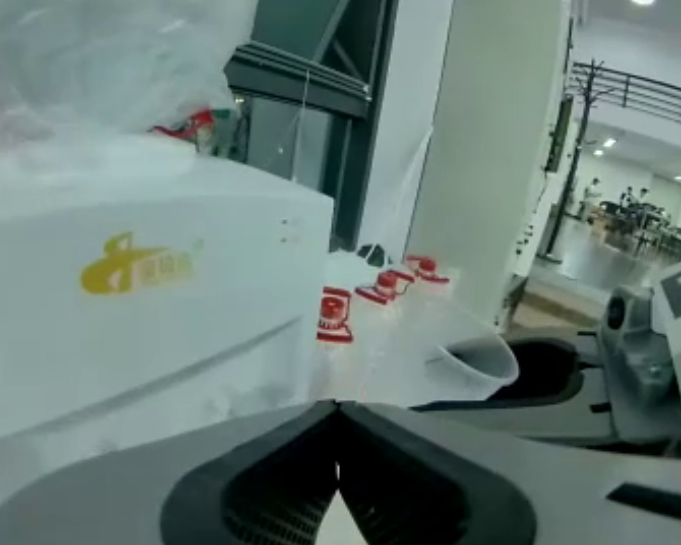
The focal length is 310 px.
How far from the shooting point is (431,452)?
0.240ft

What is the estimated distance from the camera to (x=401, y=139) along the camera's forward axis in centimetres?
120.0

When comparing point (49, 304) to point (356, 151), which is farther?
point (356, 151)

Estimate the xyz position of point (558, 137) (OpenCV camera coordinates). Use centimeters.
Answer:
(109.3, -66.1, 127.0)

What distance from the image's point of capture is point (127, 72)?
0.149 m

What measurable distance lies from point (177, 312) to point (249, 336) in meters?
0.064

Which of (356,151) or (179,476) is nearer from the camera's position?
(179,476)

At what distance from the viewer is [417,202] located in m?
1.229

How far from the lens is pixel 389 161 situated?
1.259 meters

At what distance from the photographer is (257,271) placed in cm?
19.4

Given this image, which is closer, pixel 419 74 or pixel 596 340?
pixel 596 340

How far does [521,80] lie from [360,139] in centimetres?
68.3

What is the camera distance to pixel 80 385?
0.402ft

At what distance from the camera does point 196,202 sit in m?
0.144

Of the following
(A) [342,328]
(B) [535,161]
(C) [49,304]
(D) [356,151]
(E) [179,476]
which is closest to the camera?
(E) [179,476]

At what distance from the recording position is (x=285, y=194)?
0.195m

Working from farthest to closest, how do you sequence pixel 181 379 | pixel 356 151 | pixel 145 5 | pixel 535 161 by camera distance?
1. pixel 356 151
2. pixel 535 161
3. pixel 181 379
4. pixel 145 5

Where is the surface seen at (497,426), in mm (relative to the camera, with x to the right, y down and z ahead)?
(68, 68, 120)

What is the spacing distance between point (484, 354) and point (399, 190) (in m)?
1.170

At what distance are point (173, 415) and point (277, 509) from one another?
0.200 m

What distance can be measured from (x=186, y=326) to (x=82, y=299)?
0.061 m

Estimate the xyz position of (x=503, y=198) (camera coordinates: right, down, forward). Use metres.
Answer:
(0.594, -0.265, 1.027)

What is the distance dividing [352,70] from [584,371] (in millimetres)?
1414
